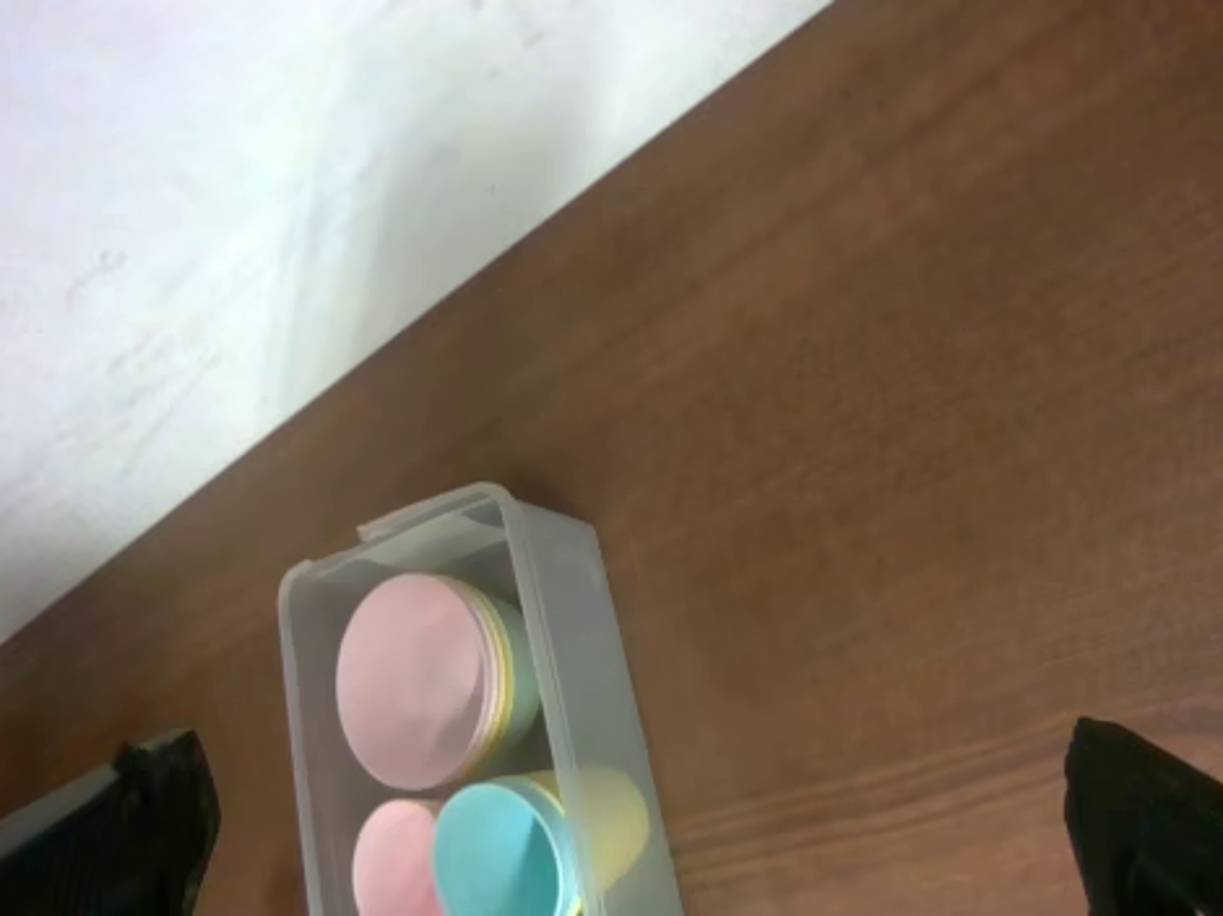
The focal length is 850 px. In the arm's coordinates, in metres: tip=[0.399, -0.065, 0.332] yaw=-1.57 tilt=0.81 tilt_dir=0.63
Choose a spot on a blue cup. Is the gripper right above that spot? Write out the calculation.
Blue cup: at (503, 847)
Where the gripper would land: (1018, 675)
Offset right in the image ≈ -0.217 m
Offset up in the image ≈ -0.082 m
Image right, in the arm's axes = (cos(yaw), sin(yaw)) = (cos(-1.57), sin(-1.57)) = (0.001, -1.000)
Image up, in the arm's axes = (-sin(yaw), cos(yaw)) = (1.000, 0.001)
Move = offset right × image right + offset up × image up = -0.217 × (0.001, -1.000) + (-0.082) × (1.000, 0.001) = (-0.082, 0.217) m
Goal = tip + move = (0.399, -0.065) + (-0.082, 0.217) = (0.317, 0.152) m
Length of the move = √((-0.082)² + 0.217²) = 0.232 m
Lined up (within 0.02 m)? 0.232 ≥ 0.02, so no
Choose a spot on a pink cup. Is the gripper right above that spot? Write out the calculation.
Pink cup: at (404, 893)
Where the gripper would land: (1018, 675)
Offset right in the image ≈ -0.294 m
Offset up in the image ≈ -0.119 m
Image right, in the arm's axes = (cos(yaw), sin(yaw)) = (cos(-1.57), sin(-1.57)) = (0.001, -1.000)
Image up, in the arm's axes = (-sin(yaw), cos(yaw)) = (1.000, 0.001)
Move = offset right × image right + offset up × image up = -0.294 × (0.001, -1.000) + (-0.119) × (1.000, 0.001) = (-0.119, 0.294) m
Goal = tip + move = (0.399, -0.065) + (-0.119, 0.294) = (0.280, 0.229) m
Length of the move = √((-0.119)² + 0.294²) = 0.317 m
Lined up (within 0.02 m)? 0.317 ≥ 0.02, so no
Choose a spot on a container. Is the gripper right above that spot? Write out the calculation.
Container: at (480, 537)
Where the gripper would land: (1018, 675)
Offset right in the image ≈ -0.280 m
Offset up in the image ≈ 0.073 m
Image right, in the arm's axes = (cos(yaw), sin(yaw)) = (cos(-1.57), sin(-1.57)) = (0.001, -1.000)
Image up, in the arm's axes = (-sin(yaw), cos(yaw)) = (1.000, 0.001)
Move = offset right × image right + offset up × image up = -0.280 × (0.001, -1.000) + 0.073 × (1.000, 0.001) = (0.073, 0.280) m
Goal = tip + move = (0.399, -0.065) + (0.073, 0.280) = (0.472, 0.215) m
Length of the move = √(0.073² + 0.280²) = 0.289 m
Lined up (within 0.02 m)? 0.289 ≥ 0.02, so no
